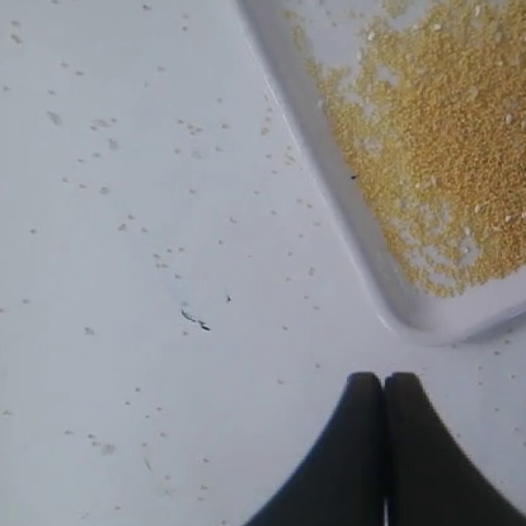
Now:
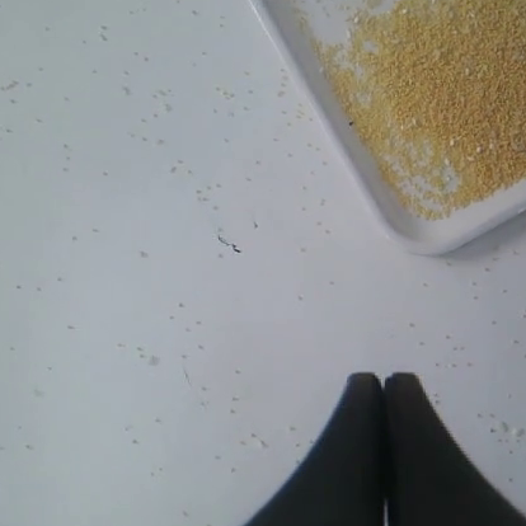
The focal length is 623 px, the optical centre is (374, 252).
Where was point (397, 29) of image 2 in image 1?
[424, 53]
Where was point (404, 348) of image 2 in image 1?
hidden
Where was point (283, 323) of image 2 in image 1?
[261, 410]
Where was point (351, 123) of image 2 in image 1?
[354, 177]
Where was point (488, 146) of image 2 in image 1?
[520, 215]
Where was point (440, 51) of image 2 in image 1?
[477, 88]
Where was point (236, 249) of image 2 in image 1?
[205, 326]
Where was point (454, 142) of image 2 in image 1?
[479, 208]
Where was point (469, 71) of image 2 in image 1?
[511, 119]
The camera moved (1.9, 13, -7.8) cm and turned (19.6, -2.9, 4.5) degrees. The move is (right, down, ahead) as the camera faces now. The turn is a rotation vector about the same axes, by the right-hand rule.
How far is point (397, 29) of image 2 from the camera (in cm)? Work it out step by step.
Same point in image 1: (424, 53)
Lens distortion: small
Without the rotation = (424, 53) rotated by (-19.6, 2.9, -4.5) degrees = (446, 268)
Disparity in y = 268 - 29 = 239 px
Pixels from centre = 268 - 252 = 16 px
Depth = (focal length * move down - pixels from centre * move ahead) / disparity = (623 * 13 - 16 * (-7.8)) / 239 = (8099 - (-124.8)) / 239 = 8223.8 / 239 = 34.4 cm
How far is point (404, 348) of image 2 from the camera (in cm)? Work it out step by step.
Same point in image 1: hidden, so can't triangulate
Depth: about 32.7 cm
